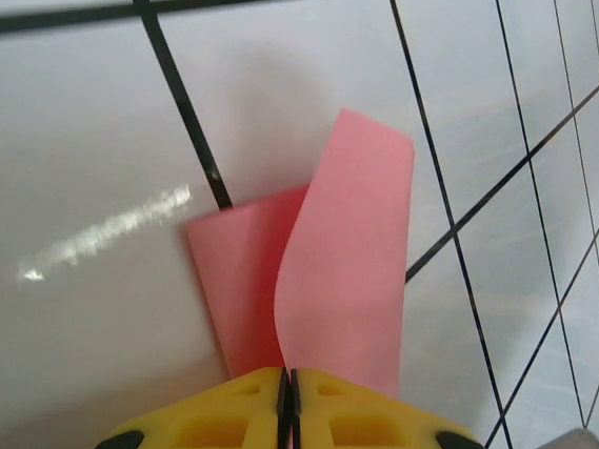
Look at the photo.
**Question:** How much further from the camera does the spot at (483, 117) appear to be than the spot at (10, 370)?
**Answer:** 0.134 m

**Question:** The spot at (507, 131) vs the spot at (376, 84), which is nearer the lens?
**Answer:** The spot at (376, 84)

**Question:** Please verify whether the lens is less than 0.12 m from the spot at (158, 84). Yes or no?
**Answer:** Yes

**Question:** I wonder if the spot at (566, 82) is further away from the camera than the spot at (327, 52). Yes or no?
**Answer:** Yes

